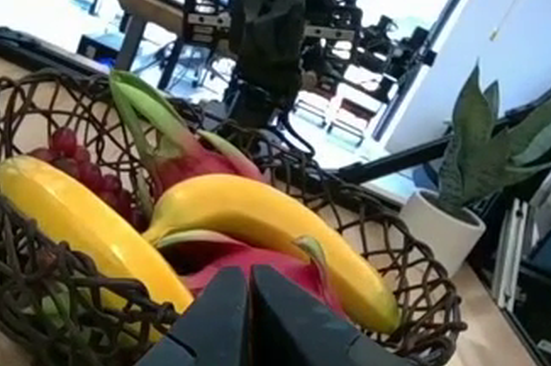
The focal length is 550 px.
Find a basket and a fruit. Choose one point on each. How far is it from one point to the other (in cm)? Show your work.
Basket: pixel (85, 341), depth ≈ 21.9 cm
Fruit: pixel (229, 205), depth ≈ 33.3 cm
Difference across the image ≈ 8.3 cm
Depth difference = 33.3 − 21.9 = 11.4 cm
Distance = √(difference across the image² + depth difference²) = √(8.3² + 11.4²) = 14.1 cm
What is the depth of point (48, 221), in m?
0.248
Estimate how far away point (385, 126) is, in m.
3.902
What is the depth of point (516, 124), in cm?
66.5
